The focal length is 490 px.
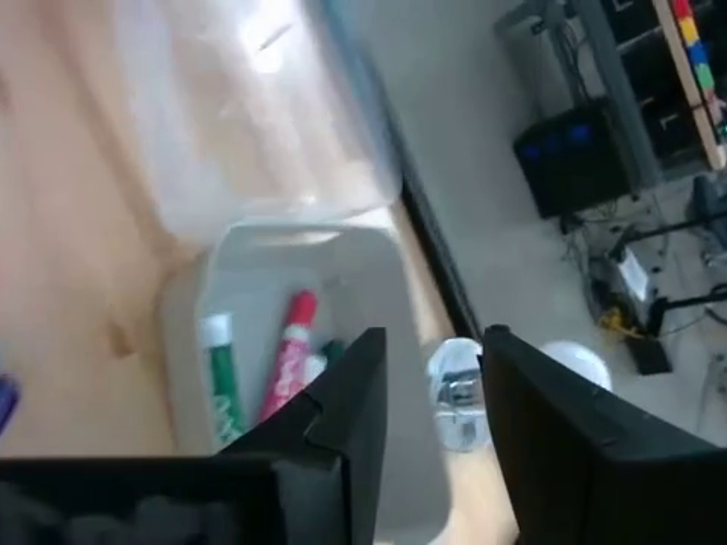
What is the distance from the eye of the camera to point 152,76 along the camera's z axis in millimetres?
327

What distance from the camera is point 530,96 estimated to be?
2688 mm

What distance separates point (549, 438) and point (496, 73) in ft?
9.052

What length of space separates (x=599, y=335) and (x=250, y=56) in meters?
2.768

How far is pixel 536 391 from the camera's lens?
78mm

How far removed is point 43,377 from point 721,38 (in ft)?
9.600

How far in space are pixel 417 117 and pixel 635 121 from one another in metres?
0.968

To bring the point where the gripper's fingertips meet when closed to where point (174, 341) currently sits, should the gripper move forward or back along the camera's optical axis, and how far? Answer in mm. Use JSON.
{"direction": "forward", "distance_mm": 174}

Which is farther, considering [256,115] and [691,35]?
[691,35]

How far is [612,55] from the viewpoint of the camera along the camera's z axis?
6.792 feet

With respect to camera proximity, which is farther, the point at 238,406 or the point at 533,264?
the point at 533,264

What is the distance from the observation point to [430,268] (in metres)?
0.480

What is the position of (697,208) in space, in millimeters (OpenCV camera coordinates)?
(1851, -358, 2614)

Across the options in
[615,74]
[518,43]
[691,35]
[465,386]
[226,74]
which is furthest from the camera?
[518,43]

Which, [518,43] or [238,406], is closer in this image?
[238,406]

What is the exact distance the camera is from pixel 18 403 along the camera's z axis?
245mm

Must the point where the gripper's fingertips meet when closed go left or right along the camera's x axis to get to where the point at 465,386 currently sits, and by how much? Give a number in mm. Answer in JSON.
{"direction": "right", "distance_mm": 70}

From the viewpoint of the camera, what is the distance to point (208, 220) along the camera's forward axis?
1.086ft

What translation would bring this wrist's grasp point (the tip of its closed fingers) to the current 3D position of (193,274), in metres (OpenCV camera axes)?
(-0.109, -0.017, 0.164)

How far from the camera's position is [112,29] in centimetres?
31.9

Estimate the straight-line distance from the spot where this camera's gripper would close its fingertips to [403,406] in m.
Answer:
0.254

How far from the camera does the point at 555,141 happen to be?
2.308 m

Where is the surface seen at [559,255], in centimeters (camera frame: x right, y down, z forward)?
(105.6, -9.4, 260.6)

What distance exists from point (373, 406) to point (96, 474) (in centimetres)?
4.5

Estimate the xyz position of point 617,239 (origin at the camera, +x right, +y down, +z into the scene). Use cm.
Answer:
(147.5, -19.0, 278.6)

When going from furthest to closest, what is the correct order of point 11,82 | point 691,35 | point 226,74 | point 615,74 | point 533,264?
point 533,264
point 615,74
point 691,35
point 226,74
point 11,82

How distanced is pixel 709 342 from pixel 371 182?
4.342 meters
